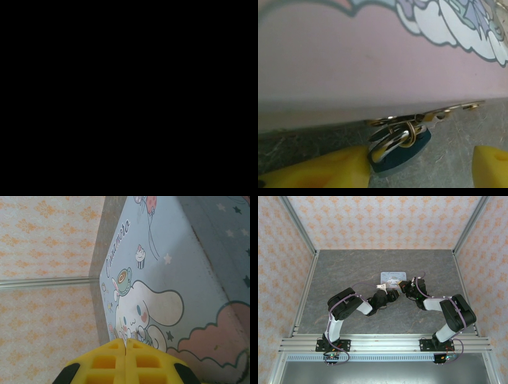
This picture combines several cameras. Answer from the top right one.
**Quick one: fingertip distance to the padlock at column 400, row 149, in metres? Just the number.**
0.011

